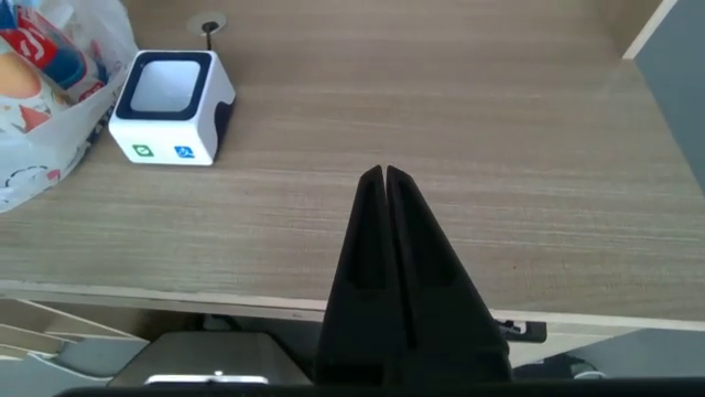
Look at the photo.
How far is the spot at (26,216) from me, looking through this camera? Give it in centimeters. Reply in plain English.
Maybe 39.3 centimetres.

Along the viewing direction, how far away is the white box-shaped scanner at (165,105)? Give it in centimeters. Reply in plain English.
Maybe 39.8 centimetres.

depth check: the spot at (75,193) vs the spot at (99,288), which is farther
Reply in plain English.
It's the spot at (75,193).

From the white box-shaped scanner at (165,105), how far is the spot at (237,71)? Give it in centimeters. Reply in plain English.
Roughly 16.5 centimetres.

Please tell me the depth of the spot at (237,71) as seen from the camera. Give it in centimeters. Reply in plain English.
It's 53.5 centimetres away.

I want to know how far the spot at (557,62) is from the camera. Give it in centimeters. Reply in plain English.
Close to 54.0 centimetres.

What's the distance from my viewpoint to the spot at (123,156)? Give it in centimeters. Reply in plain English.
Looks like 43.8 centimetres.

